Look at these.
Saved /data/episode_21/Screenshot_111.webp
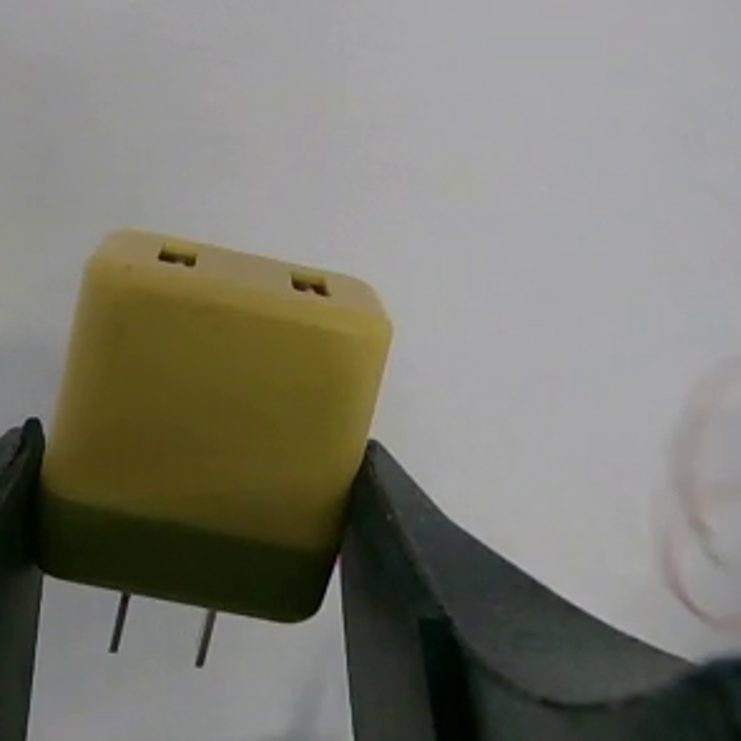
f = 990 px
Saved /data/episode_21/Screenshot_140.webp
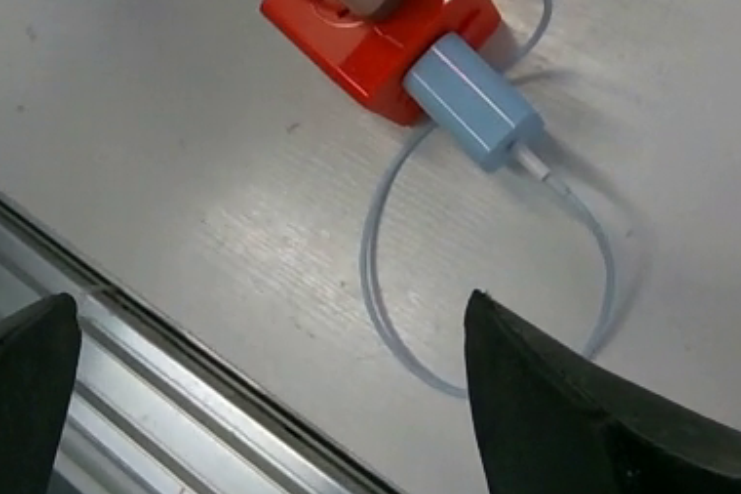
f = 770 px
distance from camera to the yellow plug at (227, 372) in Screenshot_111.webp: 122 mm
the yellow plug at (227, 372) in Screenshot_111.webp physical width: 39 mm
